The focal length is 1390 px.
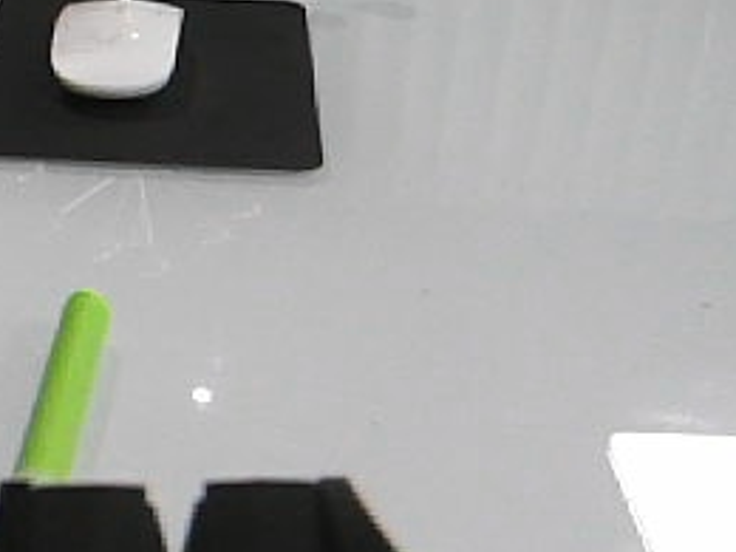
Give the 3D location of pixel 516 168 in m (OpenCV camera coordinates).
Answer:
(0.062, -0.046, 0.605)

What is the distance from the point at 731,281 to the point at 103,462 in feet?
0.831

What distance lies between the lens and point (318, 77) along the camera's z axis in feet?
2.203

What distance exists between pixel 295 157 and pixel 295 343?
141mm

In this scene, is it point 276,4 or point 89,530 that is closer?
point 89,530

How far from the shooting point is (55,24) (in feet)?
2.266

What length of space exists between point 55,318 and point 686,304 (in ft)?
0.732

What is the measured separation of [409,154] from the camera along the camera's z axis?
1.985 feet

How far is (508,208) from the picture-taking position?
56.9cm

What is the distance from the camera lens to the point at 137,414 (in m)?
0.422

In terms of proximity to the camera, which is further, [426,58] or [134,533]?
[426,58]

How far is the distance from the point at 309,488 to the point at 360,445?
310mm

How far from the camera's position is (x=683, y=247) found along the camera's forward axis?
1.824ft

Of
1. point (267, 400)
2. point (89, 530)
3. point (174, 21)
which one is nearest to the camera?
point (89, 530)

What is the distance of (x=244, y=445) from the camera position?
0.417 metres

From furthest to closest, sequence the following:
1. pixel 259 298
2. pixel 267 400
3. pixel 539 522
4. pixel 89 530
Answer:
1. pixel 259 298
2. pixel 267 400
3. pixel 539 522
4. pixel 89 530

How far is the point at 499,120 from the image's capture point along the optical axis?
25.51 inches

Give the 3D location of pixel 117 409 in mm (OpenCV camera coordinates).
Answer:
(-76, 41, 424)

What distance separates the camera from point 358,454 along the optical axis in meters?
0.419

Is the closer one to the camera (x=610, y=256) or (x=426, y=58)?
(x=610, y=256)

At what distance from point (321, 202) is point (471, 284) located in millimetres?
77

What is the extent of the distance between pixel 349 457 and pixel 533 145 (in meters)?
0.249

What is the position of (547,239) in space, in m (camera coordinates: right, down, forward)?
(0.068, -0.014, 0.551)
